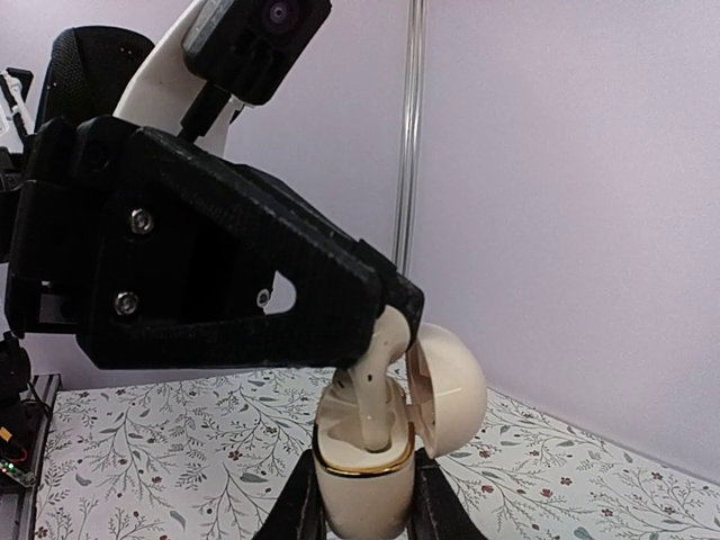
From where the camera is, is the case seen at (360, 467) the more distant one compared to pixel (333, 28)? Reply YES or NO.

NO

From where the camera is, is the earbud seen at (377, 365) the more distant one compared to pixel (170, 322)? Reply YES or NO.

NO

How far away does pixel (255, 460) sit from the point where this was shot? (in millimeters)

414 mm

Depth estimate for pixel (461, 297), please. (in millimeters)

754 mm

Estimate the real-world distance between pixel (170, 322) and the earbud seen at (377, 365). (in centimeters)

6 cm

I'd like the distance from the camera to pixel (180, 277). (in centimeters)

9 cm

